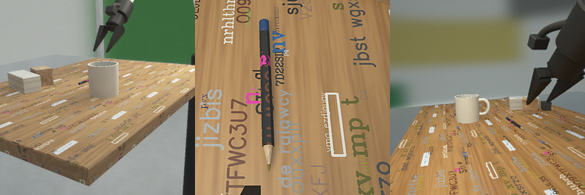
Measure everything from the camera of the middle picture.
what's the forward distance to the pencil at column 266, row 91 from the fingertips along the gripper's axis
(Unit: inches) The pencil at column 266, row 91 is 4.4 in ahead.
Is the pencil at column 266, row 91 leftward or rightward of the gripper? Left, judging by the image.
